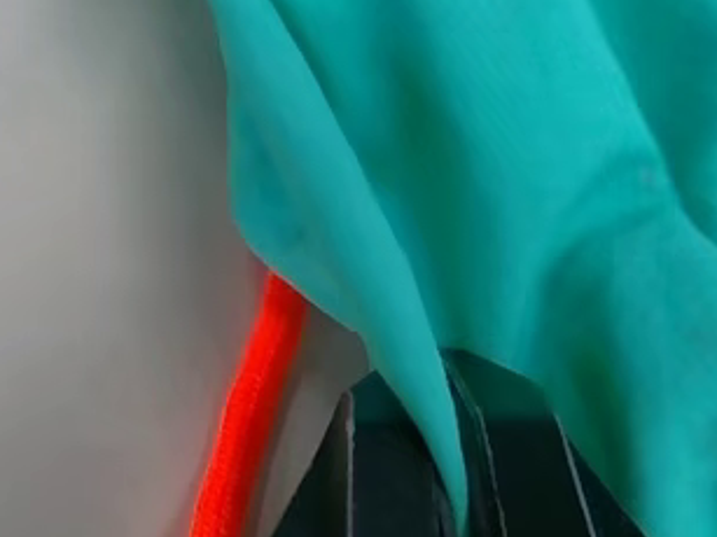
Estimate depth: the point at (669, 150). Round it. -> 0.10 meters
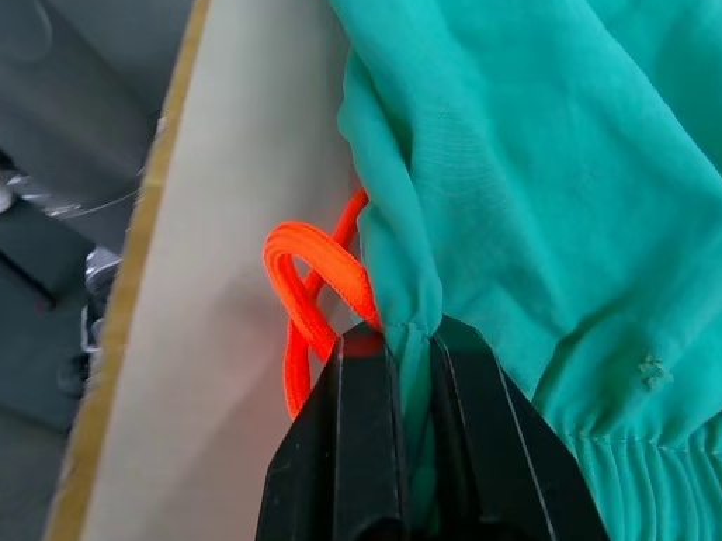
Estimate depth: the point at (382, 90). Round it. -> 0.10 meters
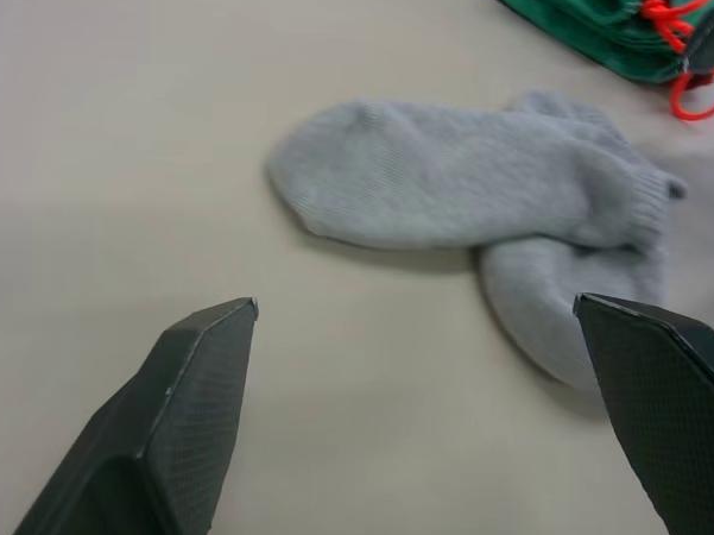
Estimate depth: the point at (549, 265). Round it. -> 0.17 meters
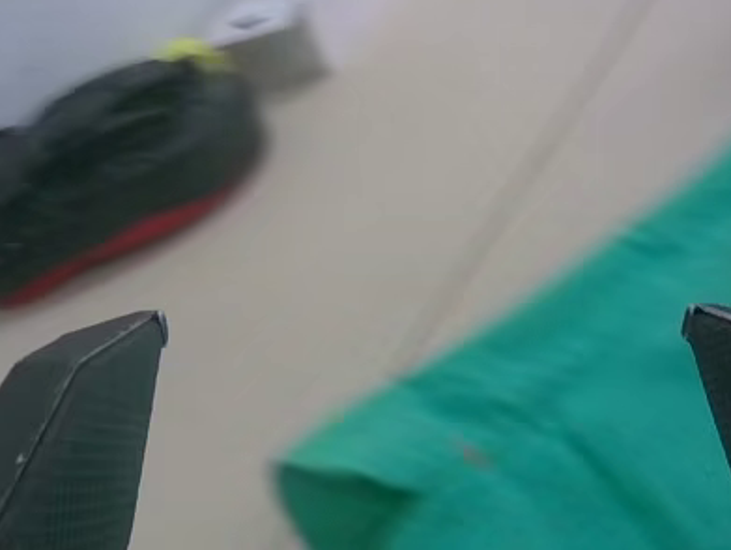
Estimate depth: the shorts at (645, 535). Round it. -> 0.17 meters
